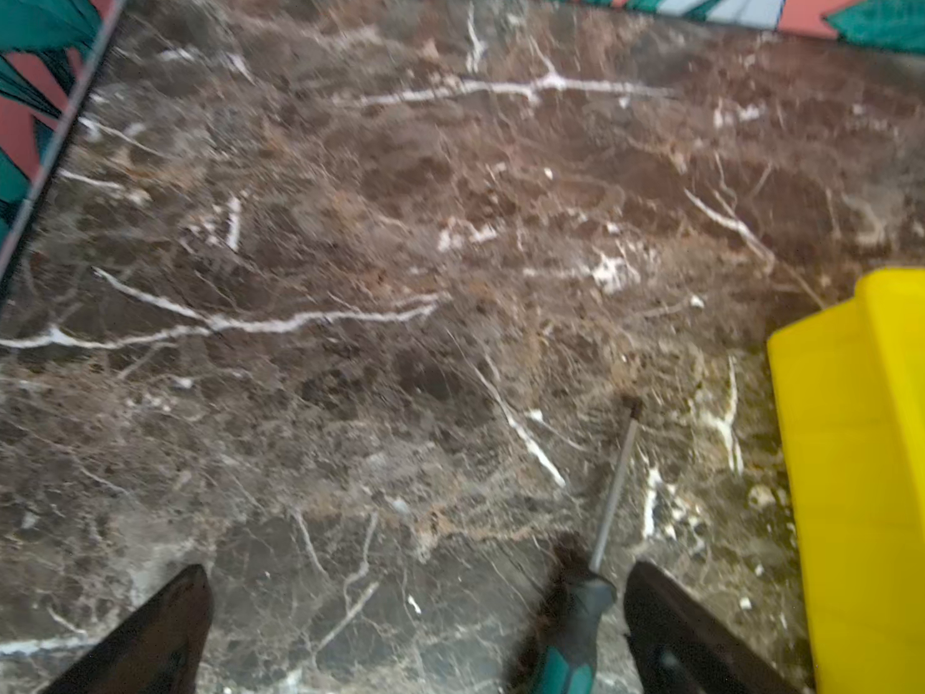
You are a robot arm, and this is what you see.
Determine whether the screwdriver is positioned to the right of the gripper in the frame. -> Yes
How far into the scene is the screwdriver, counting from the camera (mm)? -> 200
